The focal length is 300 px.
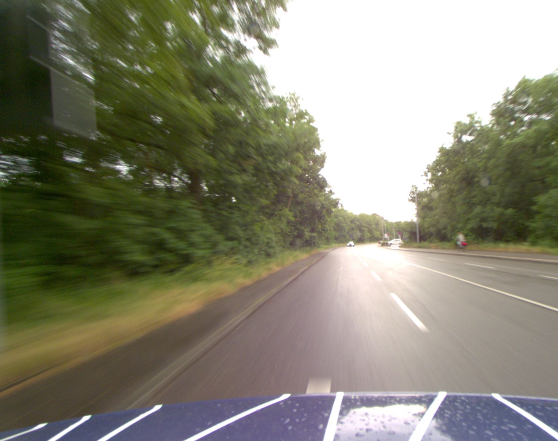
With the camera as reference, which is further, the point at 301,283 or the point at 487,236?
the point at 487,236

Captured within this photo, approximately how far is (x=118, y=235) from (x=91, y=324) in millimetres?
3540

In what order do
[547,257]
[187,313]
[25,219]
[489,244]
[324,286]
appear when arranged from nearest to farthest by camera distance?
[187,313], [25,219], [324,286], [547,257], [489,244]

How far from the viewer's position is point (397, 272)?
44.7 ft

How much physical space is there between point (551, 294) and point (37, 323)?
1137 cm

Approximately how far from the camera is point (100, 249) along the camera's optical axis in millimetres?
8107

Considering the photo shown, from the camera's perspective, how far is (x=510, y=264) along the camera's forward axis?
14.2 metres

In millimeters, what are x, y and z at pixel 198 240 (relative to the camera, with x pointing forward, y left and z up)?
(10774, 2506, -713)

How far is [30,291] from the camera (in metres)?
6.91

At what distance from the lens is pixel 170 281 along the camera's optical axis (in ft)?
32.4

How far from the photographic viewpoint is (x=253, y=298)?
848cm

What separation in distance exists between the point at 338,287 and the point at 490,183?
25.4m

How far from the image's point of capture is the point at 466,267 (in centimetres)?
1367

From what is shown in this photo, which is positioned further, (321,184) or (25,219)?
(321,184)

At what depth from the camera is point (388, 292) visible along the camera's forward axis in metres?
8.49

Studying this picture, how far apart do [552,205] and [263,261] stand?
746 inches

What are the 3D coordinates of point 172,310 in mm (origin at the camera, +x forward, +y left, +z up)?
(6921, 2142, -1935)

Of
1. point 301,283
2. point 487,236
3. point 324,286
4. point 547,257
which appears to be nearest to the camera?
point 324,286

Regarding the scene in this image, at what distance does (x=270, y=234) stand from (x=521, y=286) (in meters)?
14.4

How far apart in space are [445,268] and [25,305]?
1493cm

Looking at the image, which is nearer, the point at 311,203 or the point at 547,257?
the point at 547,257

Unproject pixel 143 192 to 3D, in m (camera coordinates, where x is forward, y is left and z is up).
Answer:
(14.19, 5.38, 1.10)

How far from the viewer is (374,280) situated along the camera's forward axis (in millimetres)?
11371
